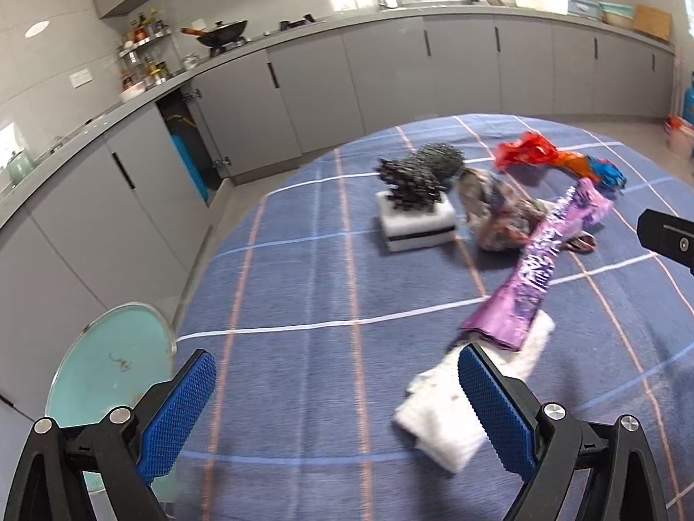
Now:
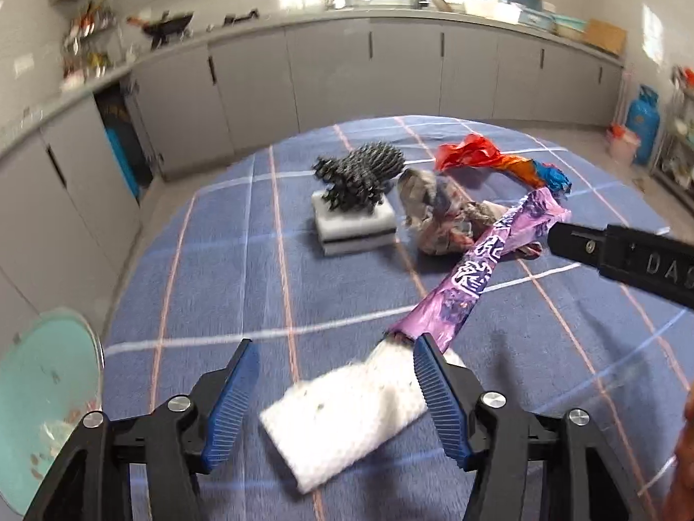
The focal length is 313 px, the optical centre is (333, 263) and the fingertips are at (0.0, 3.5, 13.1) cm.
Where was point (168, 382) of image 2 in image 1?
[238, 366]
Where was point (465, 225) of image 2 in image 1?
[521, 222]
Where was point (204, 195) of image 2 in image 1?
[274, 197]
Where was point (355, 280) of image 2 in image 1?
[417, 276]
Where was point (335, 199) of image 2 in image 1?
[398, 198]
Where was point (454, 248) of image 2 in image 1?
[510, 244]
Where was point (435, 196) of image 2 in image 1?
[491, 193]
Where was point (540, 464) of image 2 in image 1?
[587, 472]
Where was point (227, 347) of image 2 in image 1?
[295, 335]
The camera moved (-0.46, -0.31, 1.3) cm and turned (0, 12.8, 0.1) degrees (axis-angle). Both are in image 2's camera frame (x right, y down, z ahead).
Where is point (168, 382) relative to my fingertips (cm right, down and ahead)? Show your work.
In image 1: (238, 366)
Lens distortion: too large to triangulate
Estimated depth ≈ 16.2 cm
Right of the camera ≈ -10.1 cm
Down from the camera ≈ 7.2 cm
From the fingertips = (right, down, depth) - fingertips = (-10.1, 7.2, 16.2) - (0.0, 3.5, 13.1) = (-10.1, 3.7, 3.1) cm
Would the fingertips close on that exact spot? no
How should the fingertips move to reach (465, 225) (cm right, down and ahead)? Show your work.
In image 1: (521, 222)
Lens distortion: too large to triangulate
Estimated depth ≈ 21.2 cm
Right of the camera ≈ 9.6 cm
Down from the camera ≈ -2.8 cm
From the fingertips = (right, down, depth) - fingertips = (9.6, -2.8, 21.2) - (0.0, 3.5, 13.1) = (9.6, -6.3, 8.1) cm
Would the fingertips close on that exact spot? no
